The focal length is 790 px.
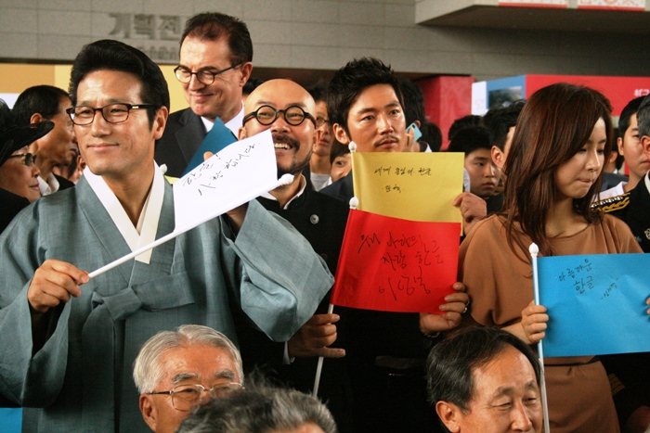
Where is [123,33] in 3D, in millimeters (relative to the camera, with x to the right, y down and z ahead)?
(-2620, -2384, 10359)

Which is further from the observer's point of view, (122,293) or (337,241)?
(337,241)

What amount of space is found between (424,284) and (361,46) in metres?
9.58

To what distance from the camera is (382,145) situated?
109 inches

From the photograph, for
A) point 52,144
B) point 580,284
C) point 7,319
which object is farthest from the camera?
point 52,144

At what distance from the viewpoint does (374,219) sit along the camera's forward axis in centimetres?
221

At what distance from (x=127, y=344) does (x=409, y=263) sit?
82 centimetres

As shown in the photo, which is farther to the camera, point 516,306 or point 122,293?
point 516,306

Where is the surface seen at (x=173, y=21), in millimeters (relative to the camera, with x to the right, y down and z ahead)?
(-1998, -2566, 10461)

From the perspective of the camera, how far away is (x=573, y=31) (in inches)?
486

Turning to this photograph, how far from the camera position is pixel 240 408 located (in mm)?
1004

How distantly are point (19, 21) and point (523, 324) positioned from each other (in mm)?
9585

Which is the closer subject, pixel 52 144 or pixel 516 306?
pixel 516 306

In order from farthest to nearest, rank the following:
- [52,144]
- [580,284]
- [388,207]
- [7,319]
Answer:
[52,144] → [388,207] → [580,284] → [7,319]

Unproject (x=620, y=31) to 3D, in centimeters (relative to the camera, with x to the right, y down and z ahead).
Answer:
(463, -290, 1245)

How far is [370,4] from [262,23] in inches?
62.7

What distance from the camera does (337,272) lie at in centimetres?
221

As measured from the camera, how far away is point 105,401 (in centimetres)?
175

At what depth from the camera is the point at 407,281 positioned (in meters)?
2.21

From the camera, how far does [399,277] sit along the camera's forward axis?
221 centimetres

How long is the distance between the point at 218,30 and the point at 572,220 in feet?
5.05

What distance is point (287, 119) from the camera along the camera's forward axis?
90.4 inches

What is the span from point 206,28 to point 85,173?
4.14 feet
